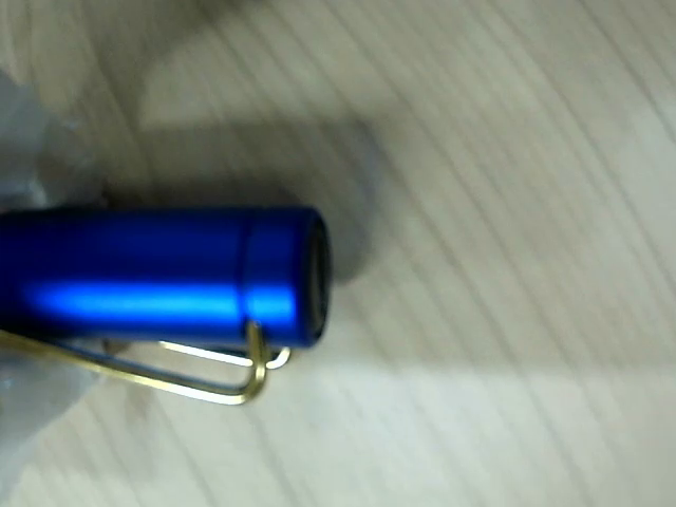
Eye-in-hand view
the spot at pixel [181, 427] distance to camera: 6.4 cm.
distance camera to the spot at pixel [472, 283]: 5.7 cm.
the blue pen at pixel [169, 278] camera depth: 4.7 cm.
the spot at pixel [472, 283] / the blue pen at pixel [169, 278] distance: 2.7 cm.
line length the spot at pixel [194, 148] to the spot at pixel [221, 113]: 0.5 cm.
